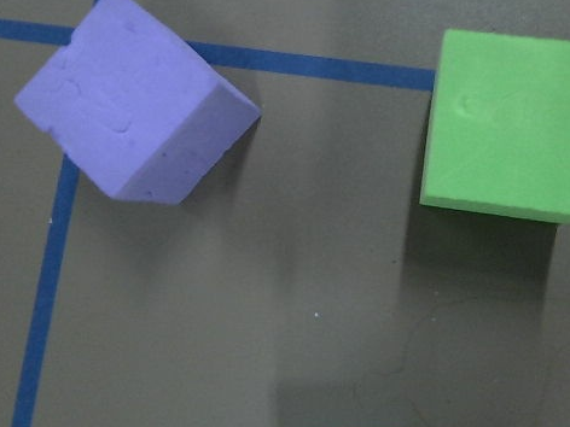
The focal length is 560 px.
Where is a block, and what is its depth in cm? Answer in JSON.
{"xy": [139, 111], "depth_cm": 20.8}
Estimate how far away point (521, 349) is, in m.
0.24
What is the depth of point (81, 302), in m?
0.27
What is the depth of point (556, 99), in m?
0.19
